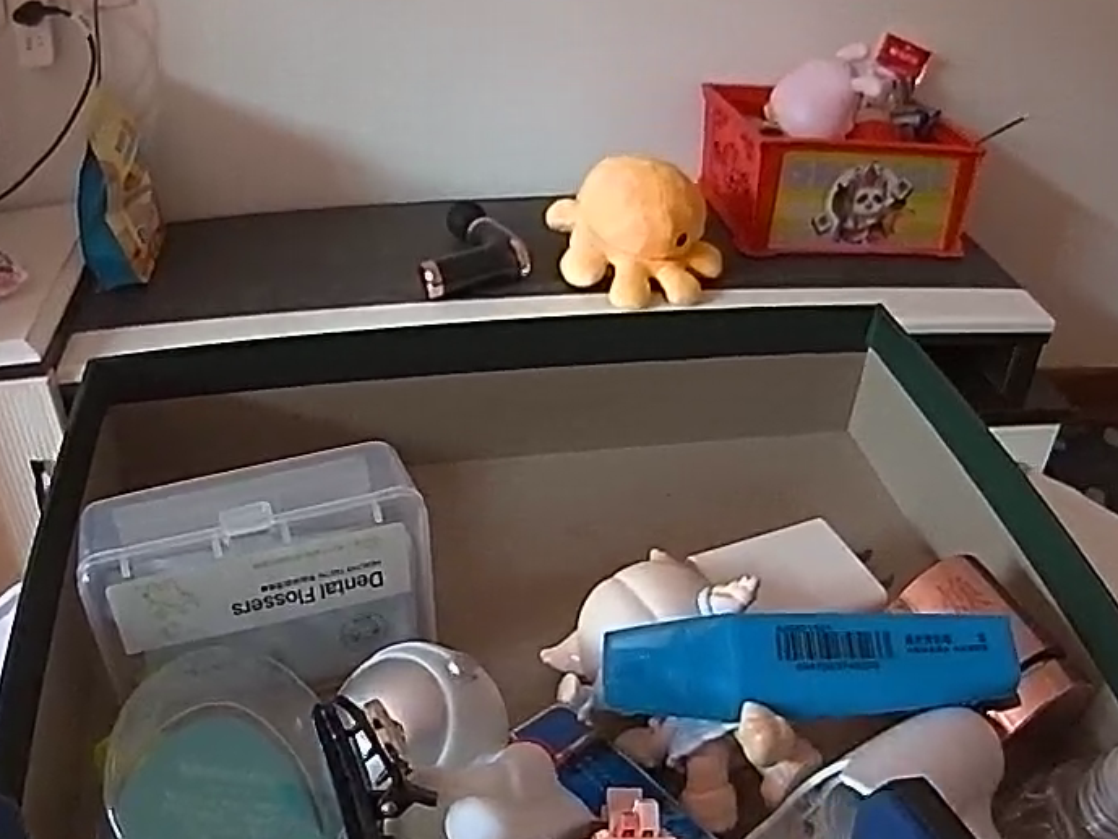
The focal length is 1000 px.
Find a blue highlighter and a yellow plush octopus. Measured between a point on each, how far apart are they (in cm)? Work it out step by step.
Blue highlighter: pixel (804, 661), depth: about 21.3 cm
Yellow plush octopus: pixel (636, 228), depth: about 104.4 cm
Gap in the image plane: about 35.9 cm
Depth gap = 104.4 - 21.3 = 83.1 cm
Straight-line distance = sqrt(gap in the image plane^2 + depth gap^2) = sqrt(35.9^2 + 83.1^2) = 90.5 cm
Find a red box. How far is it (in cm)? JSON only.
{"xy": [844, 187], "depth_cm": 111.0}
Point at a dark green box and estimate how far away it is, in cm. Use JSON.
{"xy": [950, 422], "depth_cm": 29.1}
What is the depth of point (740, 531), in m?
0.323
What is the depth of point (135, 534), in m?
0.239
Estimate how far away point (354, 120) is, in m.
1.230
